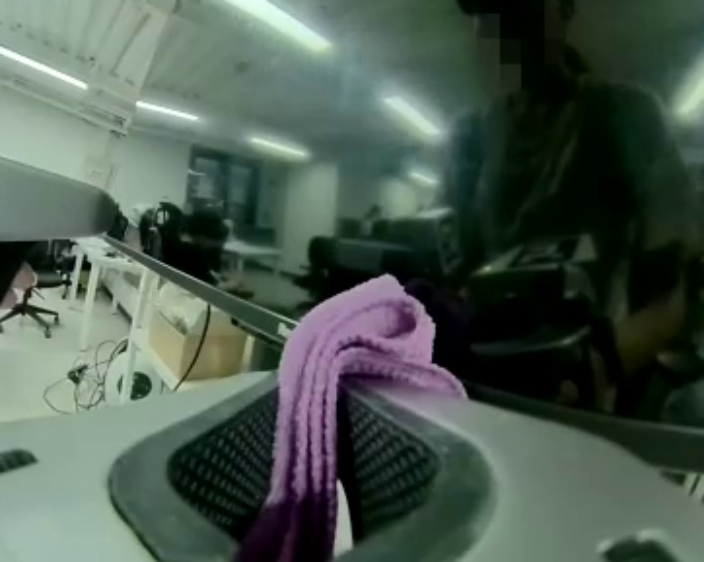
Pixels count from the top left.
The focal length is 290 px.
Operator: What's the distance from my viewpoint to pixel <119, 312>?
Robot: 284cm
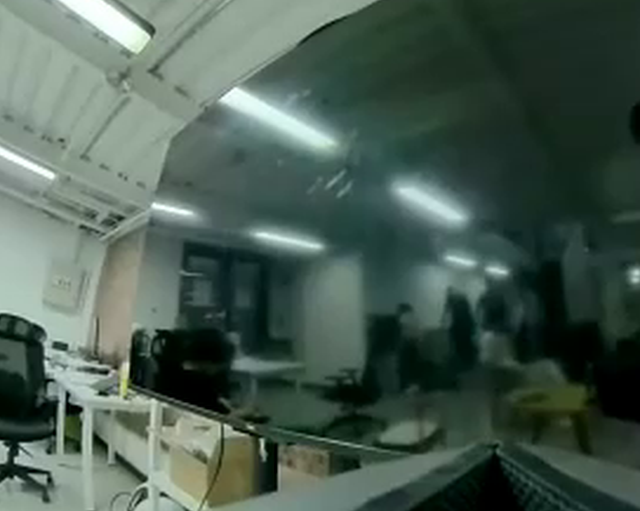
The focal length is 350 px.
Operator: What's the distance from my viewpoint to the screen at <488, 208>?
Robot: 32cm
